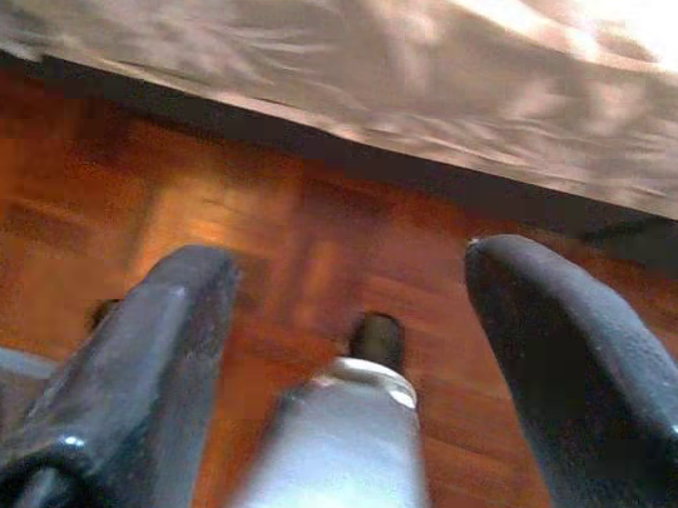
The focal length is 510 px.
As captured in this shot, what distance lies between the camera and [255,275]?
0.701 m

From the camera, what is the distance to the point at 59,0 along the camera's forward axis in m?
0.420

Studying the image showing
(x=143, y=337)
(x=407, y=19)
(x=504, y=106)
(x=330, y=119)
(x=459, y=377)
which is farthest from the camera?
(x=459, y=377)

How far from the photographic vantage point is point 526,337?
81 mm

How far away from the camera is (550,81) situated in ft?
1.114

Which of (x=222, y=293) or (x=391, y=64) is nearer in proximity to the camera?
(x=222, y=293)

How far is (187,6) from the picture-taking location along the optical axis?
0.374 metres

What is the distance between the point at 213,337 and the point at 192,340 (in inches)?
0.56

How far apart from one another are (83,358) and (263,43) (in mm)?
377

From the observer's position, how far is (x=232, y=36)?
39.5 cm

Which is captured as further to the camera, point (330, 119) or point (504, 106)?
point (330, 119)

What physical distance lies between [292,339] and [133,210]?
295mm

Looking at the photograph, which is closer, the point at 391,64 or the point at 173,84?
the point at 391,64

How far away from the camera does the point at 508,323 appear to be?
3.48 inches

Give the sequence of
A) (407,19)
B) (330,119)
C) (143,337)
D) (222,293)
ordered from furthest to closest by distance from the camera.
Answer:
(330,119) → (407,19) → (222,293) → (143,337)

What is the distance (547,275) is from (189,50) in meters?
0.436

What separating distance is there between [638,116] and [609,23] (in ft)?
0.311

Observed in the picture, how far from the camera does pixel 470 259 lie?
10.6 cm

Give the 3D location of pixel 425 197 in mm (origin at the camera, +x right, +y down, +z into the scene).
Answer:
(117, -78, 682)

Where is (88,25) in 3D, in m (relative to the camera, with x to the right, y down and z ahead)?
(-0.230, -0.209, 0.450)

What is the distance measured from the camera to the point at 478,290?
102mm

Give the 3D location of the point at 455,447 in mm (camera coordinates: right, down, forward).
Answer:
(153, 254, 666)
